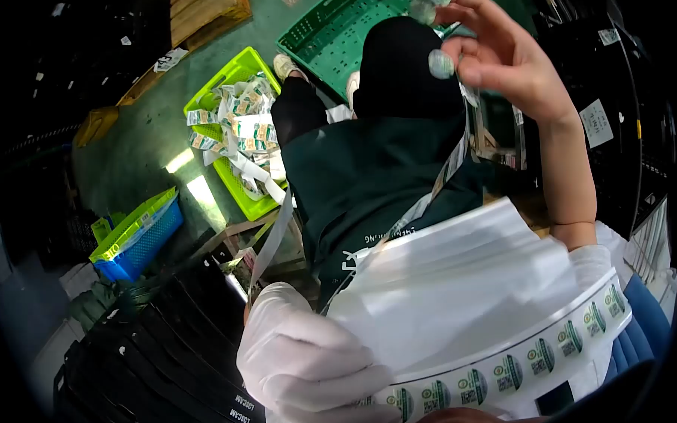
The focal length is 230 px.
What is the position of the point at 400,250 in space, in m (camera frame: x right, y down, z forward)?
(0.073, 0.046, 0.262)

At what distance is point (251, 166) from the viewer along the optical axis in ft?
2.816

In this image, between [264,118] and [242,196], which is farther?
[242,196]

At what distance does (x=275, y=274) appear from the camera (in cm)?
108.2

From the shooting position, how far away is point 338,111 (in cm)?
75.6

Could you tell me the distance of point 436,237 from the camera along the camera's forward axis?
0.247 metres

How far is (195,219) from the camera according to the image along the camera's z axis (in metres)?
1.159

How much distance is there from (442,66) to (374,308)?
0.187 meters

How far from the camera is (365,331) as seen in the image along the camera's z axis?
139 mm

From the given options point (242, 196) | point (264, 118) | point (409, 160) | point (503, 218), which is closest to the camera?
point (503, 218)

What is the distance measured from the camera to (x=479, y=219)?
22.9 cm

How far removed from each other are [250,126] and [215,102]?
0.292 metres

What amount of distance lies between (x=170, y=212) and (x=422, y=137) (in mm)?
1264

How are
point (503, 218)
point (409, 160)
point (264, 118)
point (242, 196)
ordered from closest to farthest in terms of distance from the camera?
point (503, 218)
point (409, 160)
point (264, 118)
point (242, 196)

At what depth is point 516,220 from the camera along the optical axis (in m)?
0.204

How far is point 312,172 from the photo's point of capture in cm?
48.1

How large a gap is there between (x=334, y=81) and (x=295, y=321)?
929 mm

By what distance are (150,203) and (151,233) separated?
0.381m

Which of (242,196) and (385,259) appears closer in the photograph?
(385,259)

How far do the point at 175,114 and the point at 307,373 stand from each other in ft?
4.330

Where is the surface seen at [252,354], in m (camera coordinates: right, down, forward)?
(-0.047, 0.078, 0.101)

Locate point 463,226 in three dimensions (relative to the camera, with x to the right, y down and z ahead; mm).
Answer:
(143, 16, 235)
